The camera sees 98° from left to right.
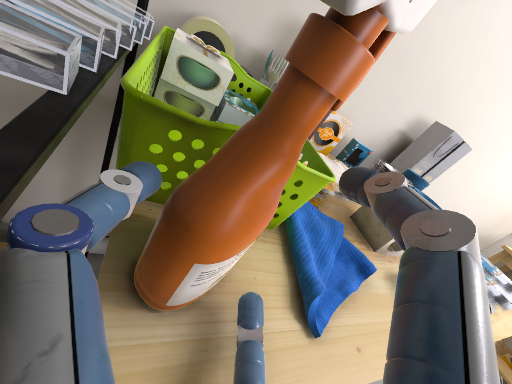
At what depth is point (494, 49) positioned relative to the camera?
2.191ft

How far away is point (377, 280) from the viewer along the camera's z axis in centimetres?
33.1

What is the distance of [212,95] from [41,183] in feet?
2.08

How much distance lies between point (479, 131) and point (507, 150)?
0.31m

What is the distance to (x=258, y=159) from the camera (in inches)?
4.02

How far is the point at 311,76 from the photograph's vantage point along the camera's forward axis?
0.280 feet

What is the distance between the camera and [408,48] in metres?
0.61

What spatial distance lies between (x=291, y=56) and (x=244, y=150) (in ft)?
0.14

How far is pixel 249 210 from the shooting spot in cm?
11.1

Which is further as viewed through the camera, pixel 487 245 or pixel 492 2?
pixel 487 245

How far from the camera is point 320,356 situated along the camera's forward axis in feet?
0.62

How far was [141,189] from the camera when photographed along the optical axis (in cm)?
9.7

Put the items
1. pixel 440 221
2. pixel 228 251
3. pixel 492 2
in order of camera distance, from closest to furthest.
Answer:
pixel 440 221, pixel 228 251, pixel 492 2

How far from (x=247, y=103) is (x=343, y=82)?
348mm

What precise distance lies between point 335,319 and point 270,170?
0.668ft

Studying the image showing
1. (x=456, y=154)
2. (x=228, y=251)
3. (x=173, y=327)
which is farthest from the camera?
(x=456, y=154)

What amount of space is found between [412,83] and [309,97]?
0.81m

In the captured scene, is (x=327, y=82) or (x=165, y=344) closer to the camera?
(x=327, y=82)

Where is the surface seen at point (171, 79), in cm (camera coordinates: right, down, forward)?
(-11.5, -15.3, 30.1)

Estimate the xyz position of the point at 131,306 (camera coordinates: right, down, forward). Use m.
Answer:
(-0.080, 0.074, 0.143)

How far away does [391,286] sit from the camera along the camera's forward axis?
340 millimetres

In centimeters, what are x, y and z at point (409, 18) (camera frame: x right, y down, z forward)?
(6.5, -7.4, 9.4)

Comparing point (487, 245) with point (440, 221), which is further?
point (487, 245)
